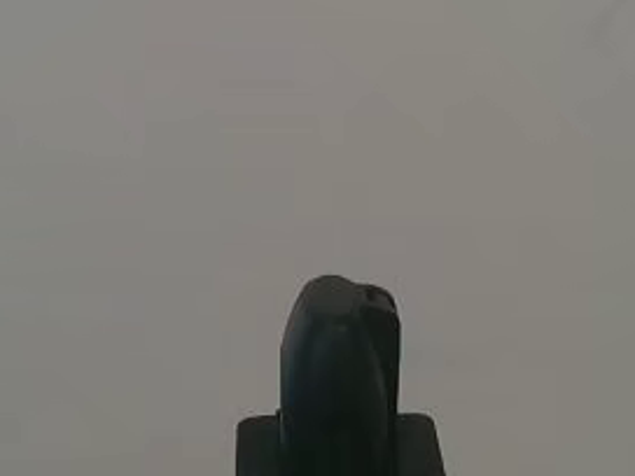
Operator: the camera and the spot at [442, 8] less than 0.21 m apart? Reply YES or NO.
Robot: NO
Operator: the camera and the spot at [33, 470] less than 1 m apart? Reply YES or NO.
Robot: YES
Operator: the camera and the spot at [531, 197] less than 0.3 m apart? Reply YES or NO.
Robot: NO
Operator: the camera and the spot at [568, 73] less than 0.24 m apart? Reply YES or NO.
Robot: NO
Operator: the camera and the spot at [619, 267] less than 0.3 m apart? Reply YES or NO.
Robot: NO
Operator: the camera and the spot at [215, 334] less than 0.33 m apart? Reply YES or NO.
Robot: NO
